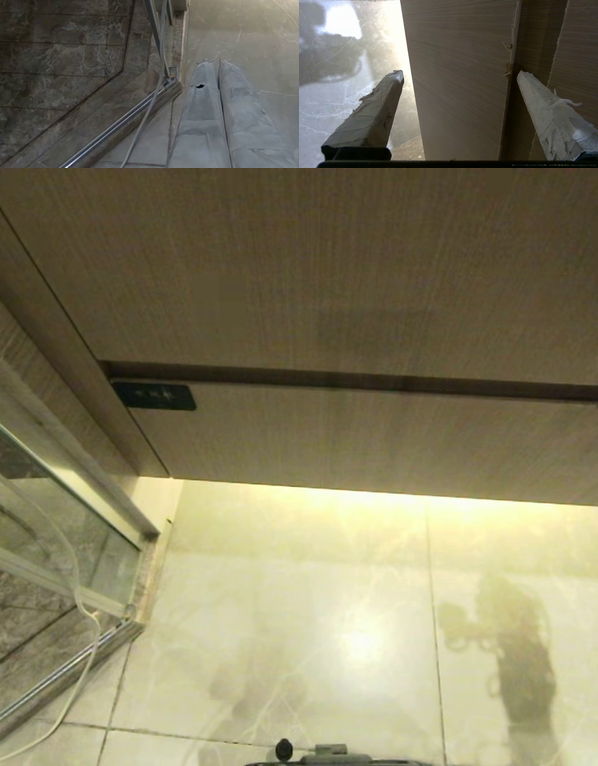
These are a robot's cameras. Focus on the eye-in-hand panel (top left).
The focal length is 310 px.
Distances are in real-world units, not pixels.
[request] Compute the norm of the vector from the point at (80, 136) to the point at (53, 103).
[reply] 0.097 metres
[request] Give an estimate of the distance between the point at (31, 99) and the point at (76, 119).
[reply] 0.107 metres
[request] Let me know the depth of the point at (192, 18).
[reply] 0.740 metres
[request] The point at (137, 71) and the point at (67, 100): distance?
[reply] 0.154 metres
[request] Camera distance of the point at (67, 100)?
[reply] 0.664 metres
